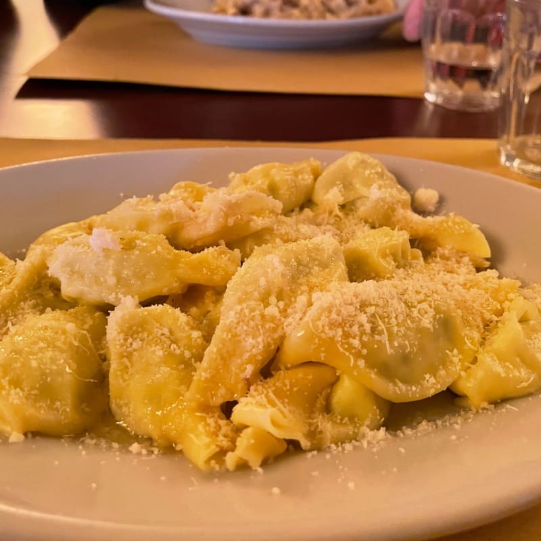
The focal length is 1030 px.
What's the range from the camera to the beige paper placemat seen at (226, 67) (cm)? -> around 95.2 cm
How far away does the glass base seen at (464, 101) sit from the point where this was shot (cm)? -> around 87.1 cm
